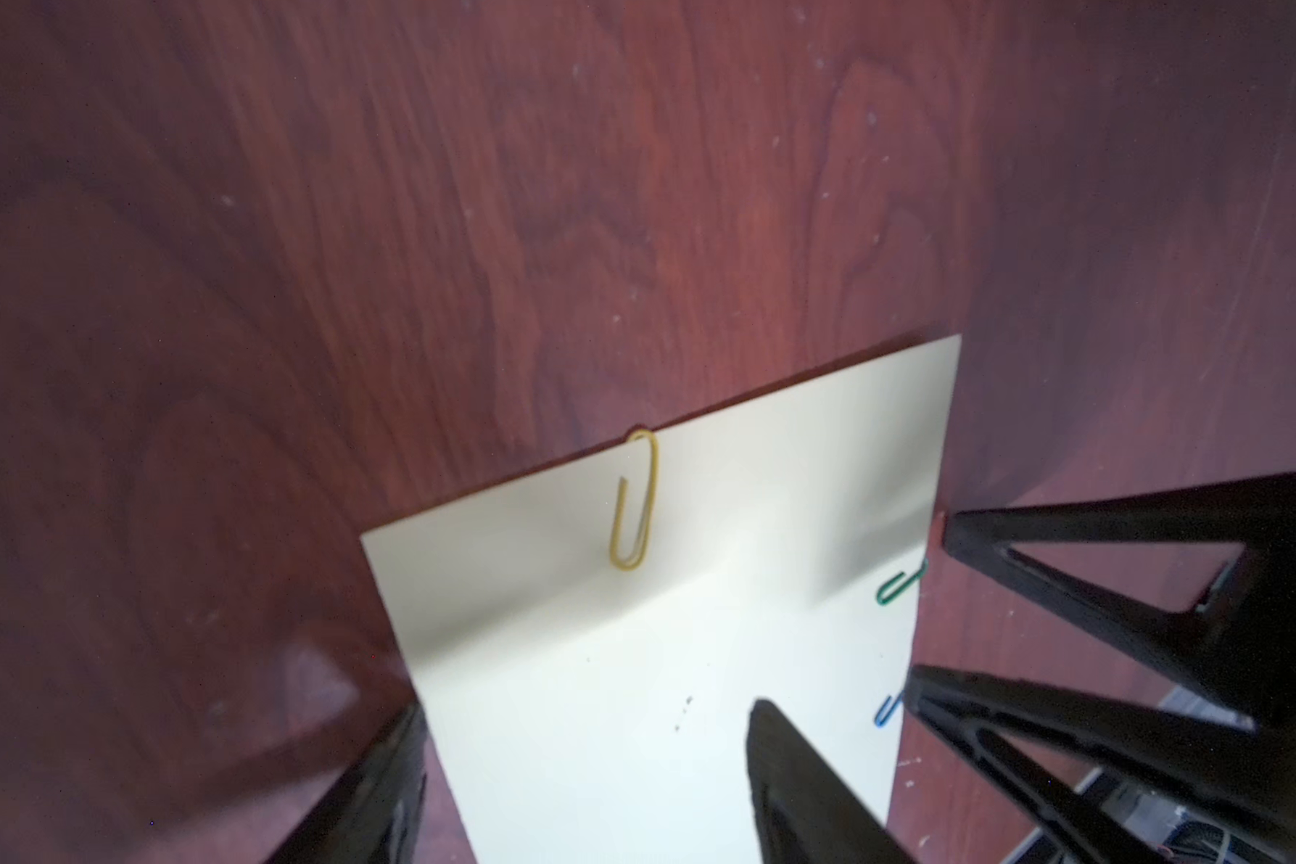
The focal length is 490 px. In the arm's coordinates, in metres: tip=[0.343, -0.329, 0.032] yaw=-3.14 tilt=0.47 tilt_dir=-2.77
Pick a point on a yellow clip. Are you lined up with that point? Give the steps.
Yellow clip: pixel (631, 563)
Where the gripper would land: (561, 668)
Gap right in the picture ≈ 0.017 m
Gap up in the picture ≈ 0.021 m
Picture right, in the arm's axes = (cos(yaw), sin(yaw)) = (cos(-3.14), sin(-3.14)) = (-1.000, -0.002)
Picture up, in the arm's axes = (-sin(yaw), cos(yaw)) = (0.002, -1.000)
Move = gap right · picture right + gap up · picture up = 0.017 · (-1.000, -0.002) + 0.021 · (0.002, -1.000) = (-0.017, -0.021) m
Target = tip + move = (0.343, -0.329) + (-0.017, -0.021) = (0.326, -0.350) m
Length of the move = √((-0.017)² + (-0.021)²) = 0.027 m
Lined up (within 0.02 m)? 0.027 ≥ 0.02, so no
